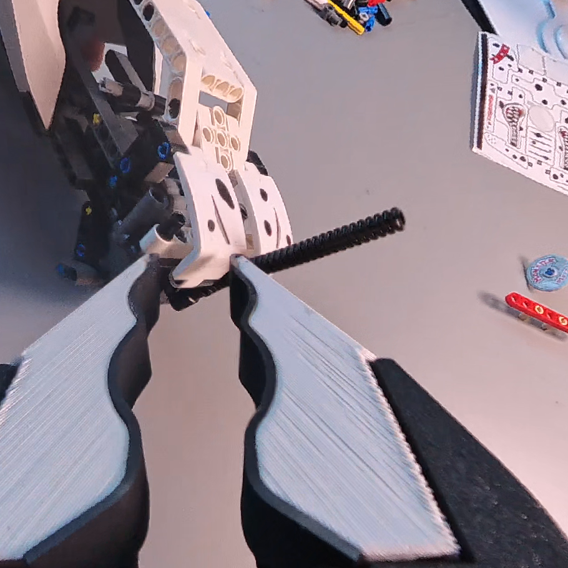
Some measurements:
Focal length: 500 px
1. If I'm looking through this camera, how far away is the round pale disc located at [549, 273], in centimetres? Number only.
33.3
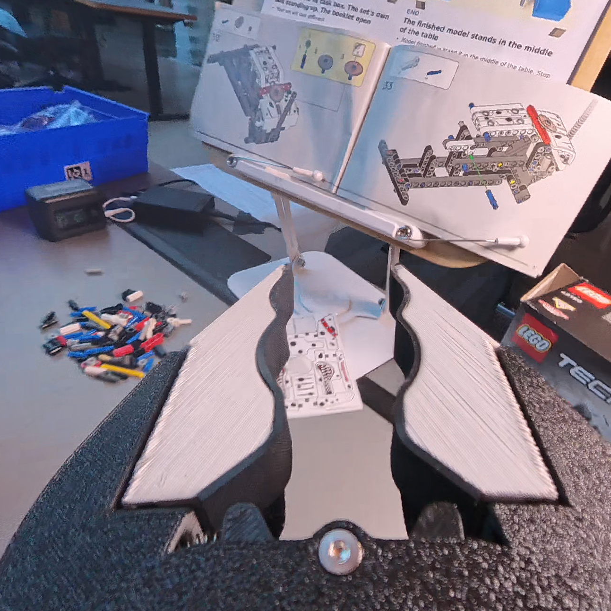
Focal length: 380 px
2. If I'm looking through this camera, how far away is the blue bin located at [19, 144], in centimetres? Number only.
55.6
